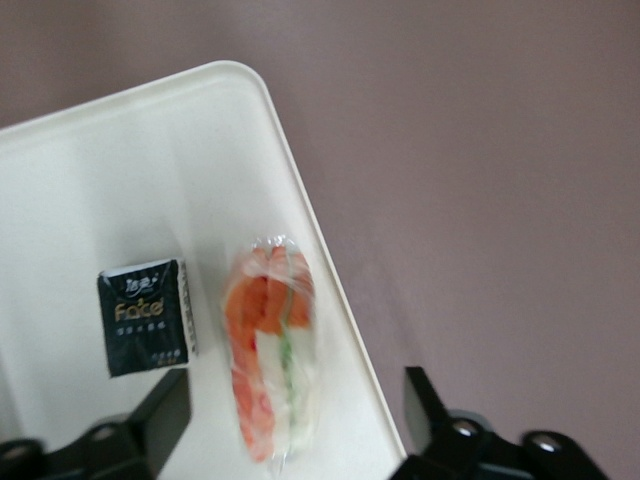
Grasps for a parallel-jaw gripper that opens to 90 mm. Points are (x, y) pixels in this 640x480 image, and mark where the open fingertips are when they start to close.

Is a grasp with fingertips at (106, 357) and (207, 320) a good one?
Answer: Yes

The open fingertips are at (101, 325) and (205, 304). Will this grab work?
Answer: Yes

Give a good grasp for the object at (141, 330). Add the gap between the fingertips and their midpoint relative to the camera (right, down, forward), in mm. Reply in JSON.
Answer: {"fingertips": [[116, 262], [179, 366]], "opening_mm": 90, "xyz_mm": [-130, 54, 282]}

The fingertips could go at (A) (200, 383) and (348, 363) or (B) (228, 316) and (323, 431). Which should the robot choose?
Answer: A

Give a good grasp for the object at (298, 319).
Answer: [[218, 366], [328, 350]]

